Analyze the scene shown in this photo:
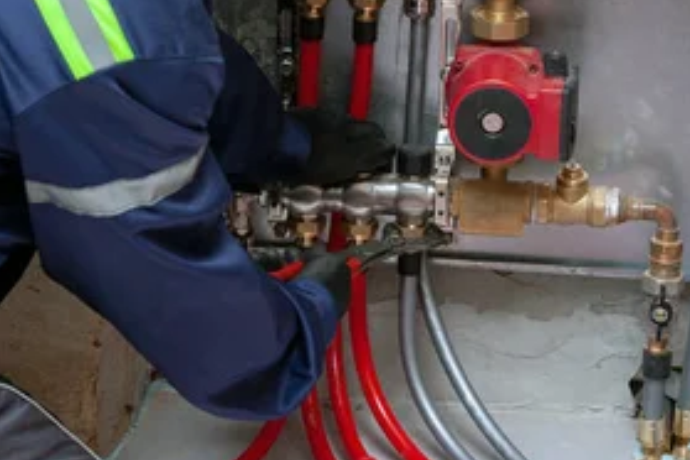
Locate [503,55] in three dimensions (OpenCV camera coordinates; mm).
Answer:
(174, -192, 2081)

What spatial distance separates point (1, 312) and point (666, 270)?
77cm

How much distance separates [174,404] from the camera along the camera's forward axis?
238cm

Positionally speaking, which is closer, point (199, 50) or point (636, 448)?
point (199, 50)

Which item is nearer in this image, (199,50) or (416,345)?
(199,50)

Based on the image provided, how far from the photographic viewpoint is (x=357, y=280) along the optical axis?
2.17 m

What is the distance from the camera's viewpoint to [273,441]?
2.22m

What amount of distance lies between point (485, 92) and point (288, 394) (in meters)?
0.46

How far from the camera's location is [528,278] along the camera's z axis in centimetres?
242

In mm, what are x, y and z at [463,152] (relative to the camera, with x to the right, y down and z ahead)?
(131, -86, 2088)

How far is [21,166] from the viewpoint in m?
1.60

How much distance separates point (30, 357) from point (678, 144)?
814 millimetres

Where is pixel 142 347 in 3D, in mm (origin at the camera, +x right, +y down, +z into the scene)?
(-183, 106, 1707)

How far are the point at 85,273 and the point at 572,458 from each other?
87 centimetres

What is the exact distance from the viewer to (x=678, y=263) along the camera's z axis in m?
2.21

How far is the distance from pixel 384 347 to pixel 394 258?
118mm

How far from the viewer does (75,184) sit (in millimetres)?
1542

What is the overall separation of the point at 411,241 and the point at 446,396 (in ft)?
0.99

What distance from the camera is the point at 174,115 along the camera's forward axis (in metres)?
1.56

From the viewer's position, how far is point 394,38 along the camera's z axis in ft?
7.57
